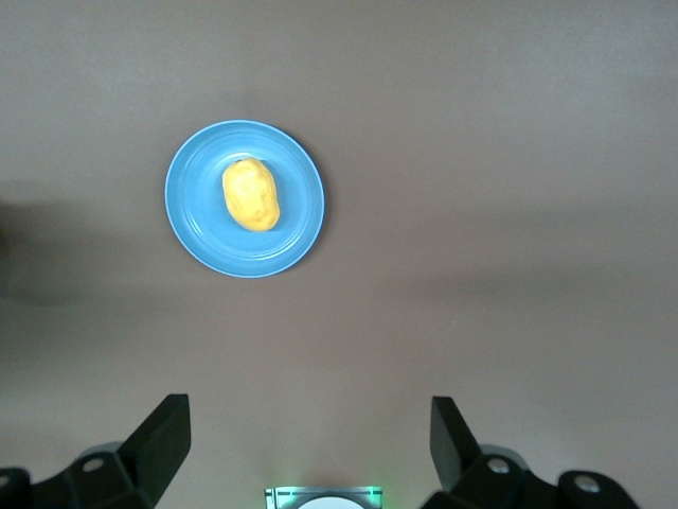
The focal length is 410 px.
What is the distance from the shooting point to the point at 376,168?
0.523 m

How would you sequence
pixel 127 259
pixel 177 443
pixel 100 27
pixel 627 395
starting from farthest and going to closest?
pixel 627 395 → pixel 127 259 → pixel 100 27 → pixel 177 443

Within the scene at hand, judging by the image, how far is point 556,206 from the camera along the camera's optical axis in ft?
1.758

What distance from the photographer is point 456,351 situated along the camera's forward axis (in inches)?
23.52

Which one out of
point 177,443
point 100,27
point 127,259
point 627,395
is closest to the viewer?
point 177,443

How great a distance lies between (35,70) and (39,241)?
0.217 metres

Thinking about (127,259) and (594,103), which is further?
(127,259)

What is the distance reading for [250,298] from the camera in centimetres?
57.5

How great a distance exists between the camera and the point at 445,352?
23.55 inches

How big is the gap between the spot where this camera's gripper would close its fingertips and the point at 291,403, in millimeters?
494

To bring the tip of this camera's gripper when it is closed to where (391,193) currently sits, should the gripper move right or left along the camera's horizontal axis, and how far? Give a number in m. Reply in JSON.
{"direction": "right", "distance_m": 0.075}

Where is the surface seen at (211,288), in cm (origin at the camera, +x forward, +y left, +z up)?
(57.1, 18.2, -4.6)

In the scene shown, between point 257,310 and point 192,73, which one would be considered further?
point 257,310

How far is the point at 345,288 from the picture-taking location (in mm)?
570

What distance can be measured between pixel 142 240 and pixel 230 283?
0.428 ft

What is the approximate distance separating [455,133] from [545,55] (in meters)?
0.135

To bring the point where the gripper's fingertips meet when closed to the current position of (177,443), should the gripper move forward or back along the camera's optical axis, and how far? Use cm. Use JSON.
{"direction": "back", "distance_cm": 2.5}

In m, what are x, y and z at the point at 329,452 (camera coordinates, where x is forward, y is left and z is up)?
(0.652, 0.019, -0.313)

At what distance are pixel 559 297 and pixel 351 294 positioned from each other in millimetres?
293

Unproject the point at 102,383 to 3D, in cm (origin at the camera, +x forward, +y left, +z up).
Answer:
(61.7, 36.4, -19.3)

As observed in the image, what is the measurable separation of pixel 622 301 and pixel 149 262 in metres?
0.663

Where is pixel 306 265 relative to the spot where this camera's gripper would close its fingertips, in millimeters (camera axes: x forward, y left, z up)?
(397, 37, 47)

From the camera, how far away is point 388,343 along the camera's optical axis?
59.4cm

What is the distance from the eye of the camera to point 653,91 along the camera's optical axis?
49.6 centimetres

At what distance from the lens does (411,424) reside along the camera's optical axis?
2.086 ft

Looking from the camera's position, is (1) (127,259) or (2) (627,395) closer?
(1) (127,259)

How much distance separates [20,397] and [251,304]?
0.398 m
